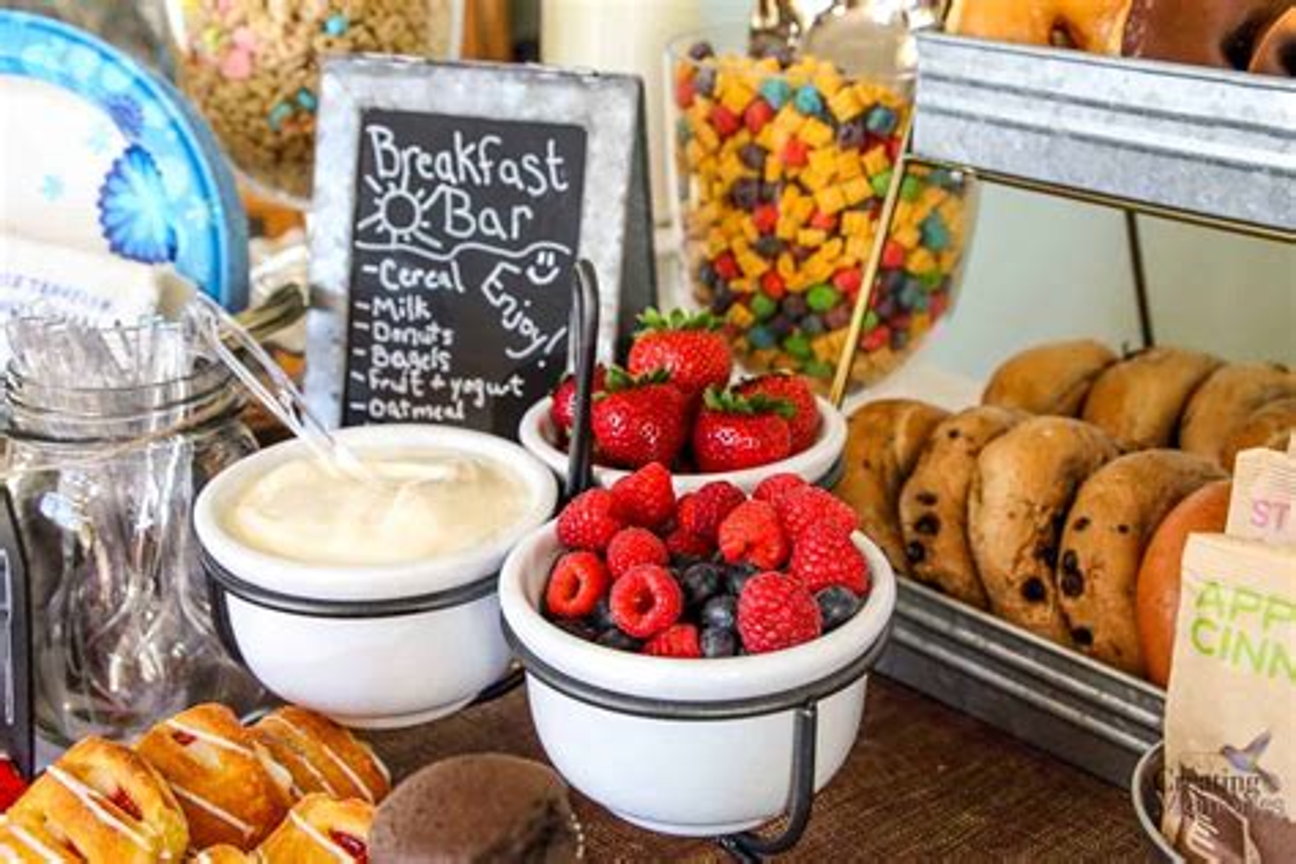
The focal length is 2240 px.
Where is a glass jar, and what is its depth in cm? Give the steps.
Pixel: (807, 206)
Opposite edges: (712, 34), (895, 367)
Size in pixels = √((895 − 712)² + (367 − 34)²) = 380 px
Real size ≈ 16.8 cm
Distance = focal length × real size / size in pixels = 2240 × 16.8 / 380 = 99.0 cm
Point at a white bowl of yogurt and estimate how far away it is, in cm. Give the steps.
Pixel: (373, 567)
Opposite edges: (214, 613), (550, 512)
Size in pixels = √((550 − 214)² + (613 − 512)²) = 351 px
Real size ≈ 12.0 cm
Distance = focal length × real size / size in pixels = 2240 × 12.0 / 351 = 76.6 cm
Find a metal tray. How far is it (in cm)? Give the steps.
Pixel: (1023, 684)
Opposite edges: (892, 624), (1152, 745)
Size in pixels = √((1152 − 892)² + (745 − 624)²) = 287 px
Real size ≈ 10.5 cm
Distance = focal length × real size / size in pixels = 2240 × 10.5 / 287 = 82.0 cm
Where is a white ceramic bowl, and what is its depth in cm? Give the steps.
Pixel: (684, 747)
Opposite edges: (529, 693), (857, 731)
Size in pixels = √((857 − 529)² + (731 − 693)²) = 330 px
Real size ≈ 10.3 cm
Distance = focal length × real size / size in pixels = 2240 × 10.3 / 330 = 69.9 cm
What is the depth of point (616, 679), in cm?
68.2
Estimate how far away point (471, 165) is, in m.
0.939
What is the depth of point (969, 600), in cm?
84.5
